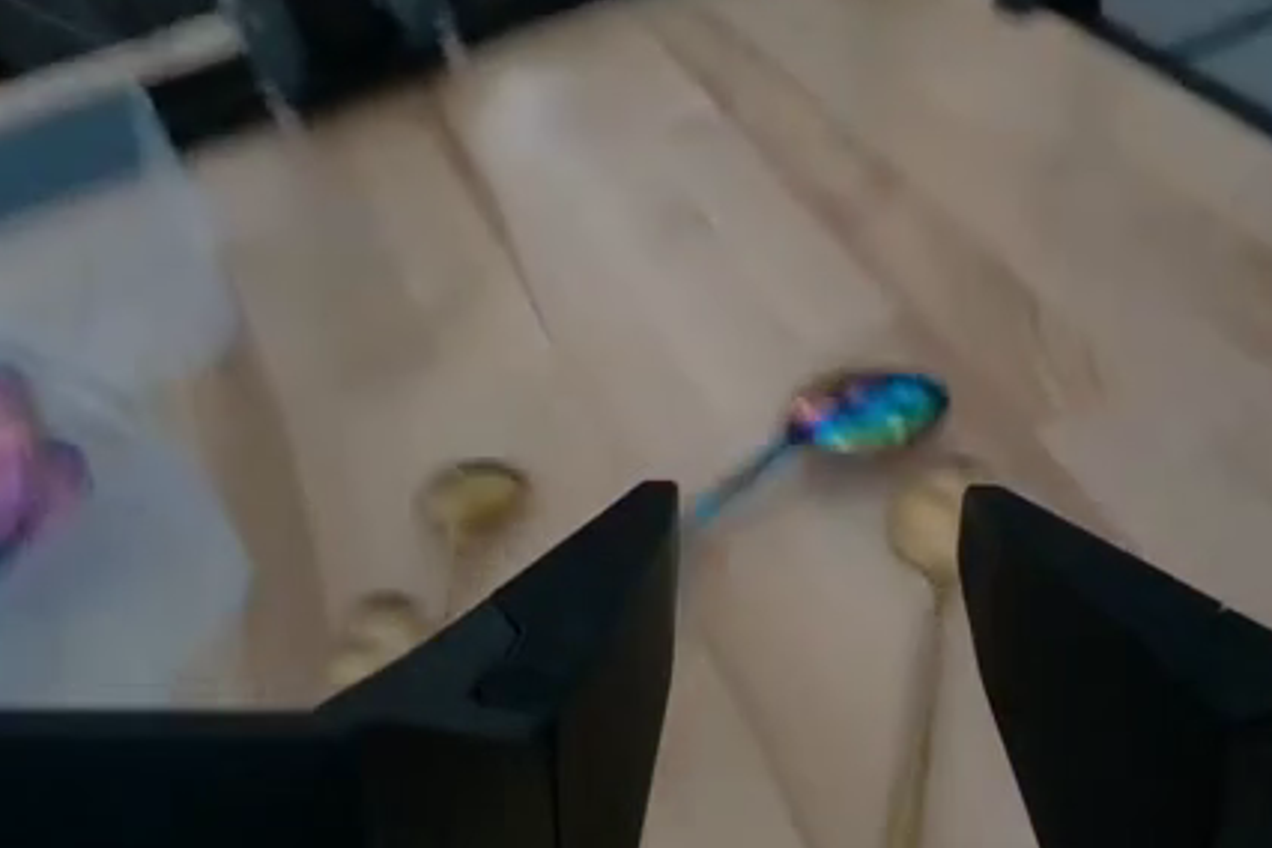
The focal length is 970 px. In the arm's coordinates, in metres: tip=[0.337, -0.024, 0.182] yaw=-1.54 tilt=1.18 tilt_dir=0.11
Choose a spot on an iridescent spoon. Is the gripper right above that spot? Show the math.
Iridescent spoon: at (864, 410)
Spot straight below the gripper: below the picture
Gap right in the picture ≈ 0.001 m
Gap up in the picture ≈ 0.182 m
Picture right, in the arm's axes = (cos(yaw), sin(yaw)) = (cos(-1.54), sin(-1.54)) = (0.031, -1.000)
Picture up, in the arm's axes = (-sin(yaw), cos(yaw)) = (1.000, 0.031)
Move = gap right × picture right + gap up × picture up = 0.001 × (0.031, -1.000) + 0.182 × (1.000, 0.031) = (0.182, 0.005) m
Target = tip + move = (0.337, -0.024) + (0.182, 0.005) = (0.519, -0.019) m
Distance to move = √(0.182² + 0.005²) = 0.182 m
Lined up (within 0.02 m)? 0.182 ≥ 0.02, so no
